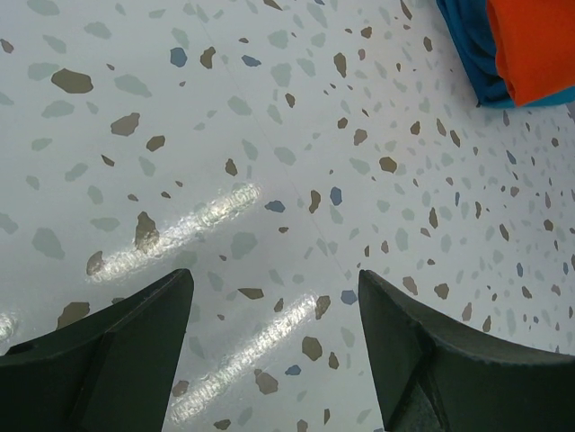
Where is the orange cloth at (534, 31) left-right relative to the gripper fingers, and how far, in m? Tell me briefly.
For the orange cloth: 0.255m to the right.
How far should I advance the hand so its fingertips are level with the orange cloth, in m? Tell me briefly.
Still 0.294m.
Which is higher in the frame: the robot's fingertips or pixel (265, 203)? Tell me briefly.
In the frame, pixel (265, 203) appears higher than the robot's fingertips.
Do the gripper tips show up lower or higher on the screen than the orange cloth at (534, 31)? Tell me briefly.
In the picture, the gripper tips appear lower than the orange cloth at (534, 31).
